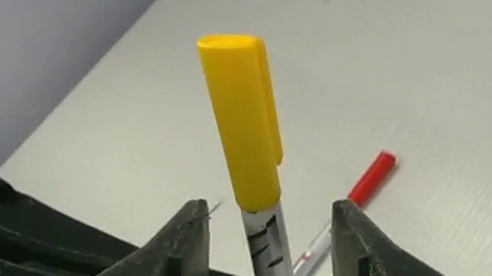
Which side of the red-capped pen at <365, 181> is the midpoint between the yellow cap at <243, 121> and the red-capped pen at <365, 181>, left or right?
Left.

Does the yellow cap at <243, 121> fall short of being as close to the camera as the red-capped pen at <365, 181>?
No.

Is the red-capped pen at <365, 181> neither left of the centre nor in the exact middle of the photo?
Yes.

